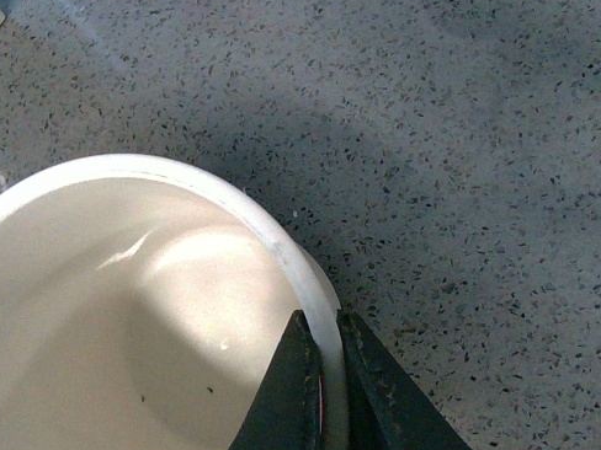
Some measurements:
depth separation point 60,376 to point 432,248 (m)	0.050
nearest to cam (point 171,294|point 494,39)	point 171,294
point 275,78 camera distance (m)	0.208
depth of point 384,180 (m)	0.192
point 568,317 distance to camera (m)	0.176
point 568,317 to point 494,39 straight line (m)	0.112
